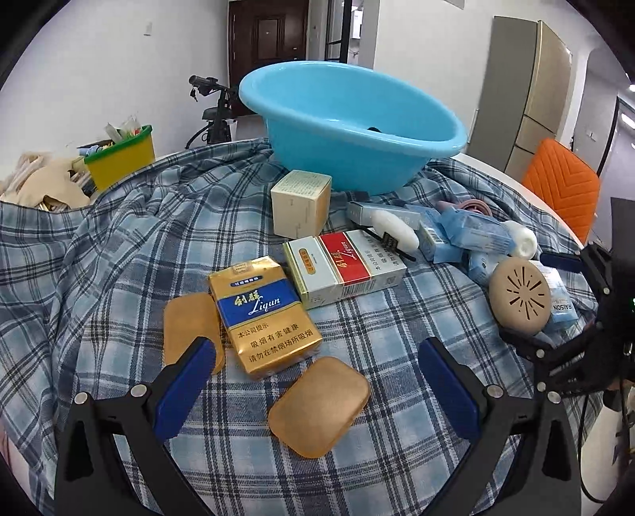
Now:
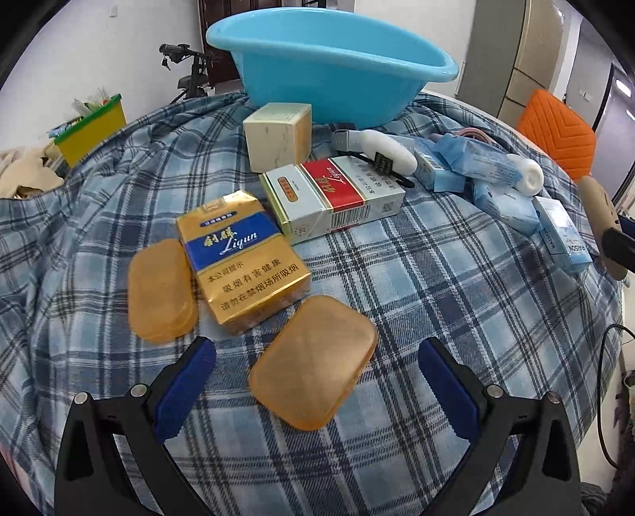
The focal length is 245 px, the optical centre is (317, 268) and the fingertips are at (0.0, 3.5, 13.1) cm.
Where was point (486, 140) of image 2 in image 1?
[486, 210]
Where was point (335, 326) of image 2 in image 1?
[338, 381]
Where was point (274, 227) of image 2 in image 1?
[294, 295]
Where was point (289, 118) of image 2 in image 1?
[311, 192]
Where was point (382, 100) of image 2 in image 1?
[394, 171]
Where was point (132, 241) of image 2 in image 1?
[165, 286]
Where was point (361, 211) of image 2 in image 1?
[368, 283]
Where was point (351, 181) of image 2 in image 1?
[361, 257]
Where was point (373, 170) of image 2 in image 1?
[380, 246]
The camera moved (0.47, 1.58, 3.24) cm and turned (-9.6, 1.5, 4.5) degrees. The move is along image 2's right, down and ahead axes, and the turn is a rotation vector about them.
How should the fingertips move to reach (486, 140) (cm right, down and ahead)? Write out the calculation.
In image 1: (486, 210)
Lens distortion: too large to triangulate
Estimated depth ~ 18.7 cm
Right of the camera ~ 18.0 cm
Down from the camera ~ -13.7 cm
Offset = (right, down, depth) - fingertips = (18.0, -13.7, 18.7) - (0.0, 3.5, 13.1) = (18.0, -17.2, 5.6) cm
Between the fingers? no
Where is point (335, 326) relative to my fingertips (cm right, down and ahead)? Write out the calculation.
In image 1: (338, 381)
Lens distortion: small
Corrected for the turn = (338, 381) rotated by (9.6, -1.5, -4.5) degrees = (337, 333)
Disparity in y = 333 - 326 = 7 px, too small to triangulate
Estimated depth ~ 10.9 cm
Right of the camera = (x - centre x) * depth / focal length = (335 - 317) * 10.9 / 245 = 0.8 cm
Down from the camera = (y - centre y) * depth / focal length = (326 - 268) * 10.9 / 245 = 2.6 cm
Offset = (right, down, depth) - fingertips = (0.8, 2.6, 10.9) - (0.0, 3.5, 13.1) = (0.8, -0.9, -2.2) cm
Between the fingers? maybe
